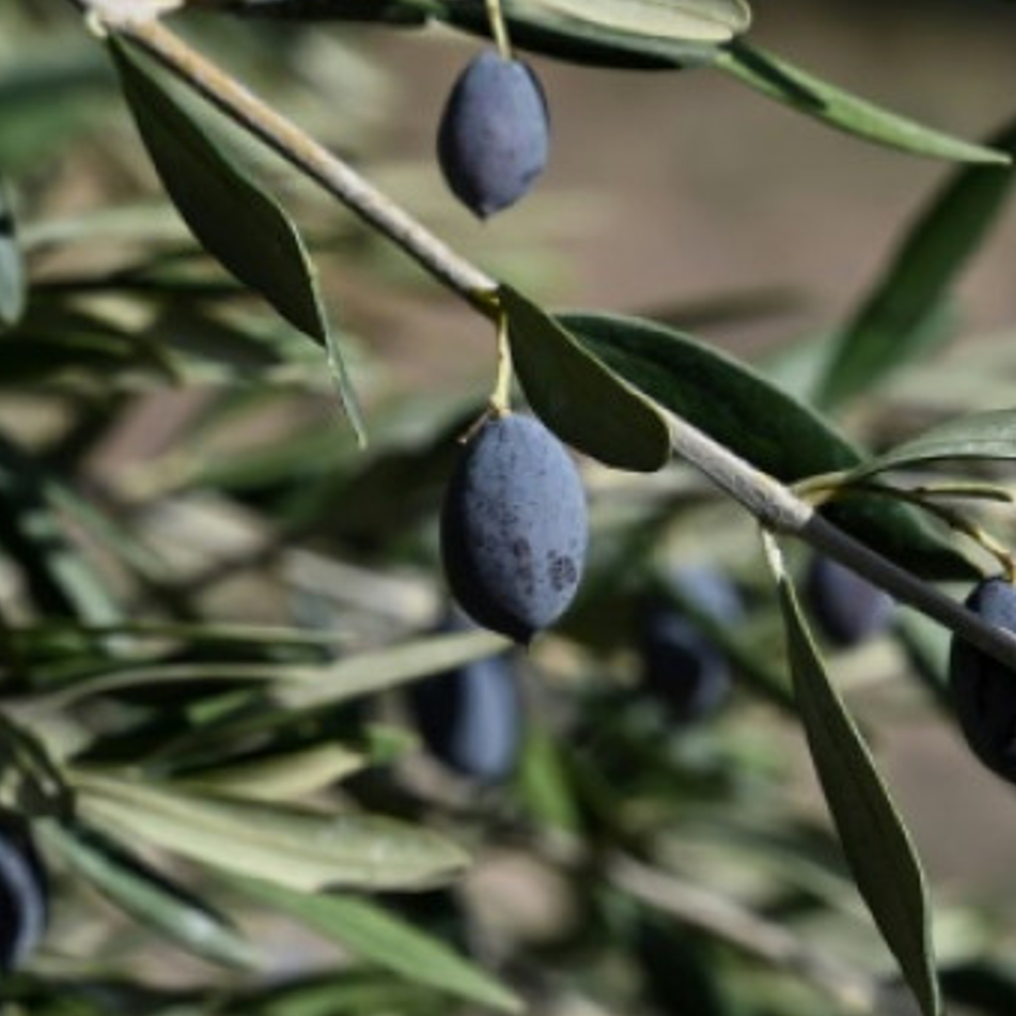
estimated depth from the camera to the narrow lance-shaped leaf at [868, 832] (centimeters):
46
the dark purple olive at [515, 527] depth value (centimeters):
45
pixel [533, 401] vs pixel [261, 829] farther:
pixel [261, 829]
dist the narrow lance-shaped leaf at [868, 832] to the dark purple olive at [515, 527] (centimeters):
4
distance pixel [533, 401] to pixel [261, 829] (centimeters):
11
